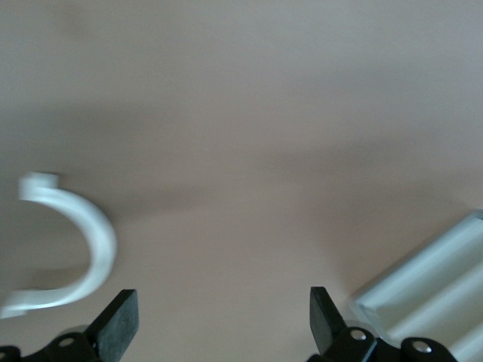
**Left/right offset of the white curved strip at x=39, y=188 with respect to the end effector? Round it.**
The lateral move that lines the hand up with the white curved strip at x=39, y=188 is 23 cm to the left.

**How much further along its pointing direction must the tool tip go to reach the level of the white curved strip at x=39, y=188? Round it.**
Projected onto the approach axis, the distance from the fingertips to the white curved strip at x=39, y=188 comes to 17 cm.

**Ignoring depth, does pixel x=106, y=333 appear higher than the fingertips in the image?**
No.

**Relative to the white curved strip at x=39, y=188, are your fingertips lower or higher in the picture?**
In the picture, the fingertips appear lower than the white curved strip at x=39, y=188.

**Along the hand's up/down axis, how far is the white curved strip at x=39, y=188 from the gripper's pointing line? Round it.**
In the wrist view, the vertical jog that puts the tool tip in line with the white curved strip at x=39, y=188 is 4 cm up.

